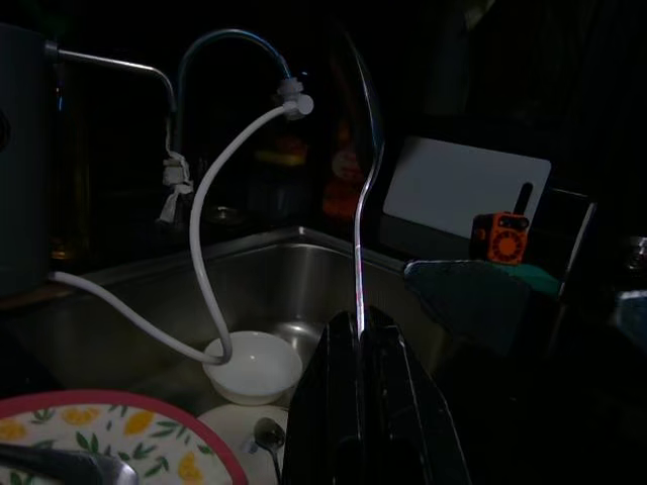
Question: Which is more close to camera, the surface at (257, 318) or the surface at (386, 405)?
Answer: The surface at (386, 405)

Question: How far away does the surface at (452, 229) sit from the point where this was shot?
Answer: Around 89.4 cm

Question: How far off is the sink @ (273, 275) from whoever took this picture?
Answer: Around 72.6 cm

